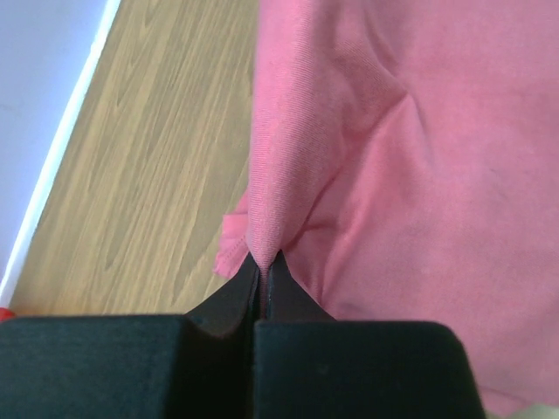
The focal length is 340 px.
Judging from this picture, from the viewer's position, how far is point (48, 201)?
39.8 centimetres

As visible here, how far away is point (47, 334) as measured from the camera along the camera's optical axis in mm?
33

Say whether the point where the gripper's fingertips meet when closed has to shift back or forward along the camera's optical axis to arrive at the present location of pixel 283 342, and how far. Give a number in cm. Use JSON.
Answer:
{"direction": "back", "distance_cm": 11.7}

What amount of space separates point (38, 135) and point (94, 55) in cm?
11.7

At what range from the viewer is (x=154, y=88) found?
0.34m

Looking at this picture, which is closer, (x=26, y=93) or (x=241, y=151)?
(x=241, y=151)

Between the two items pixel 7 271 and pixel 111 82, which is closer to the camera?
pixel 111 82

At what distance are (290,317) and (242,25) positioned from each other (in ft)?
0.99

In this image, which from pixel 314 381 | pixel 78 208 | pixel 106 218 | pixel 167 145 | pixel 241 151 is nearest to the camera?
pixel 314 381

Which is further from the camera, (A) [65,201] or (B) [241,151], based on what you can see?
(A) [65,201]

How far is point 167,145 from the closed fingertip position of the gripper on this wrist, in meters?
0.22

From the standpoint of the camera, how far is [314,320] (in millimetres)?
75

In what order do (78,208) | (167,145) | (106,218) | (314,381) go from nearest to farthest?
(314,381), (167,145), (106,218), (78,208)

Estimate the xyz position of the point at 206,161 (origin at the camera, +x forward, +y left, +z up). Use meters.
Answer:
(0.297, 0.065, 0.045)

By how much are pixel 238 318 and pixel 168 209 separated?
0.25 meters

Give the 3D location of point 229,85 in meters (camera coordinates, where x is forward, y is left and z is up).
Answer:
(0.299, 0.046, 0.113)

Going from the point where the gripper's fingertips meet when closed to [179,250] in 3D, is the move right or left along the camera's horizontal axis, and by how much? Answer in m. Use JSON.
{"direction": "left", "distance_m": 0.082}

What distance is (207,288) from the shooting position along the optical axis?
0.27 meters

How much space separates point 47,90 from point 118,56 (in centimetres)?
9.6

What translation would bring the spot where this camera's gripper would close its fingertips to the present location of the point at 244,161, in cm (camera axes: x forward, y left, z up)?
(12.9, 2.4, 6.1)

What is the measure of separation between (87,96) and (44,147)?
8.6 cm

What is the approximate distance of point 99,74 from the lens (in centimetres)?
39.4

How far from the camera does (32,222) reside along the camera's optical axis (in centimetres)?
40.7

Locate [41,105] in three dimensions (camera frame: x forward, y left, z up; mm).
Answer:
(395, 281, 127)

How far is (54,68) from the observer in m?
0.39

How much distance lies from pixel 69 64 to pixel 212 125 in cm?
24.2

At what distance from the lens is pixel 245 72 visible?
0.963 feet
